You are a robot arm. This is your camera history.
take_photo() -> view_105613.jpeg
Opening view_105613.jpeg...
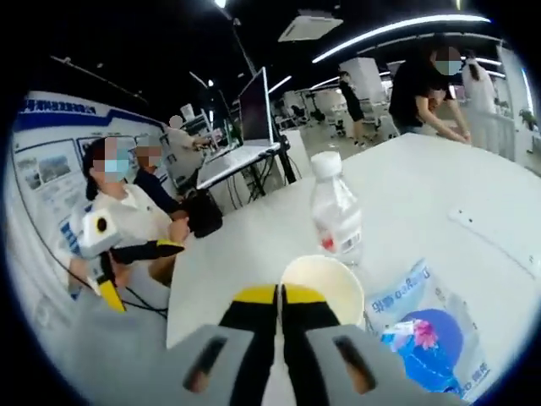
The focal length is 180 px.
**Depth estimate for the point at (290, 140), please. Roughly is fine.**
1.89 m

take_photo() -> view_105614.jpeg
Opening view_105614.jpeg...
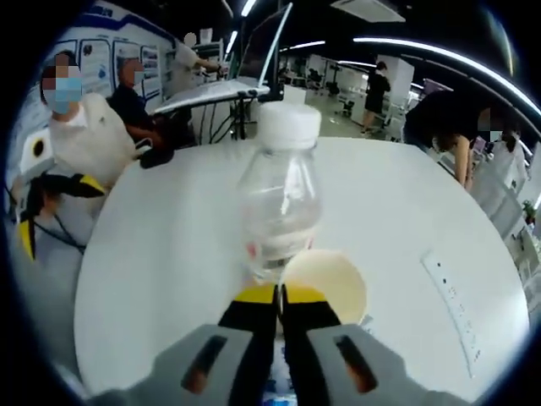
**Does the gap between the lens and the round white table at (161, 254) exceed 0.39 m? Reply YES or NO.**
NO

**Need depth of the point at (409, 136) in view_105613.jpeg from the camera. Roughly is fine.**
0.67 m

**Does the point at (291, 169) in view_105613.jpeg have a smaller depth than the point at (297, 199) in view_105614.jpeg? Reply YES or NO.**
NO

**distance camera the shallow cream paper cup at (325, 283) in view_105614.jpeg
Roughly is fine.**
0.11 m

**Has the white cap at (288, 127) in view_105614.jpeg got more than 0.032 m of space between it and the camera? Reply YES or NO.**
YES

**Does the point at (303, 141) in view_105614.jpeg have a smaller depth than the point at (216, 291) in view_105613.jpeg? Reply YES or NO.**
YES

